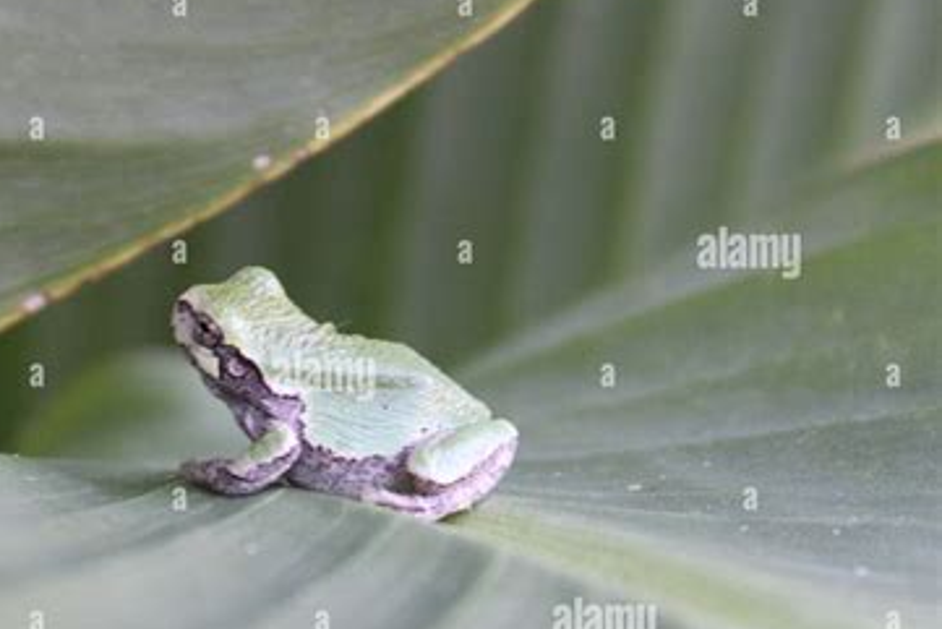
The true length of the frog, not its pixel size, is 30 mm.
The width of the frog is 13 mm.
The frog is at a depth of 201 mm.
